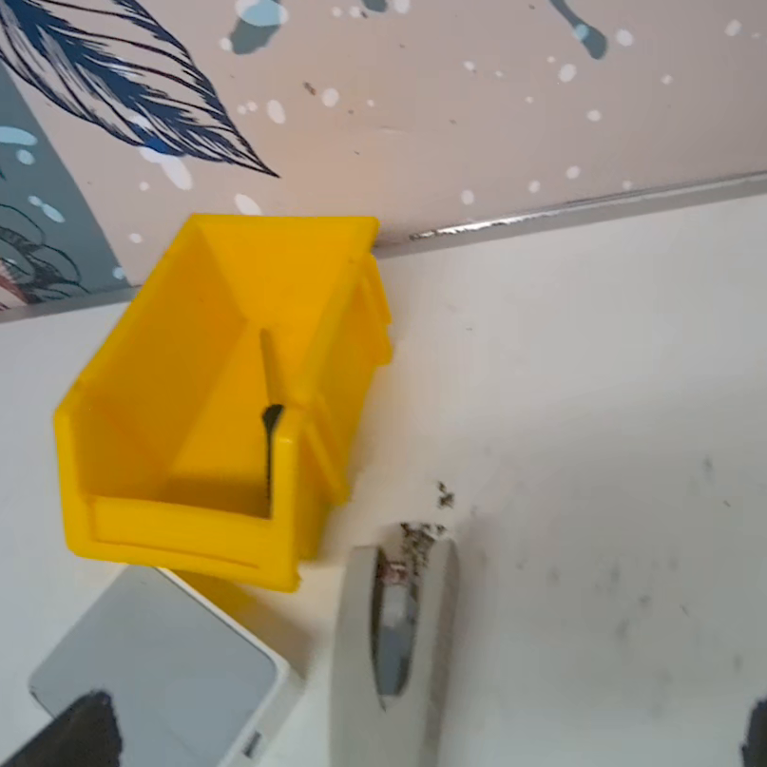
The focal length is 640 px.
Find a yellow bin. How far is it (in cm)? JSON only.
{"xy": [245, 345], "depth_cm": 41.2}
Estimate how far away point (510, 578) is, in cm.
29.3
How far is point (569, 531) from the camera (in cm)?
30.3
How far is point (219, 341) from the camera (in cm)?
40.0
